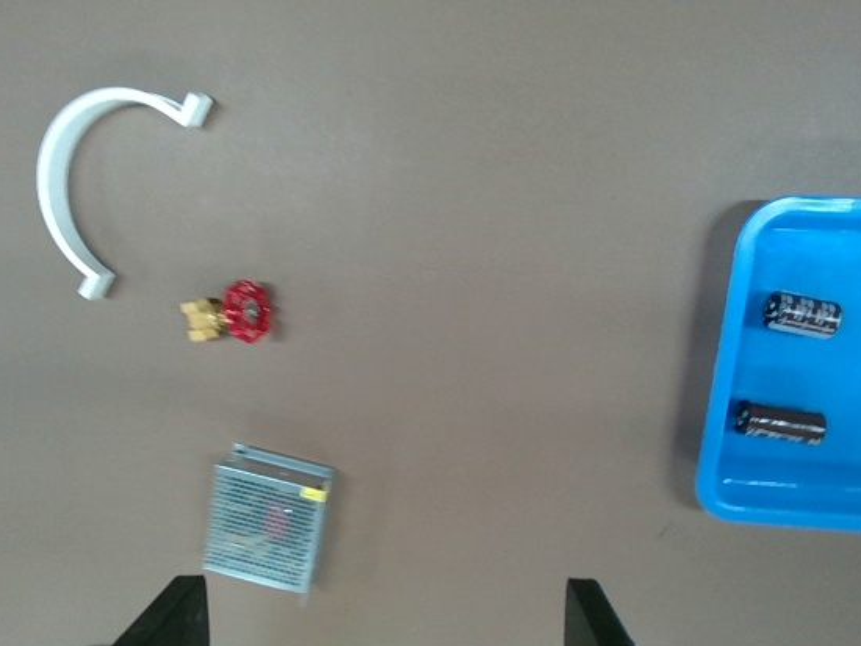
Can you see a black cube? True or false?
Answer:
false
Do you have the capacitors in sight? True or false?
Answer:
true
